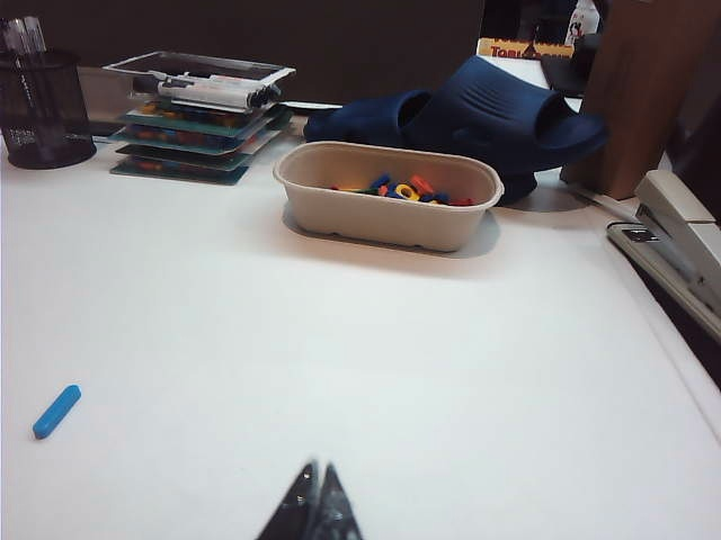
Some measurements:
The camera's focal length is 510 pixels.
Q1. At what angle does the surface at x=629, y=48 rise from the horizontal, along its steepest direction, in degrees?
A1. 89°

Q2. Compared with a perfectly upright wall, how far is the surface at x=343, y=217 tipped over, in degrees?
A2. 16°

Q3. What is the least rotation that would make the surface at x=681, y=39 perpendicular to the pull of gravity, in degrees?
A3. 88°

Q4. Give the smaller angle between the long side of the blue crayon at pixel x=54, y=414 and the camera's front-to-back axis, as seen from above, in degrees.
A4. 7°

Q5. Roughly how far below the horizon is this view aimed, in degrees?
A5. 33°

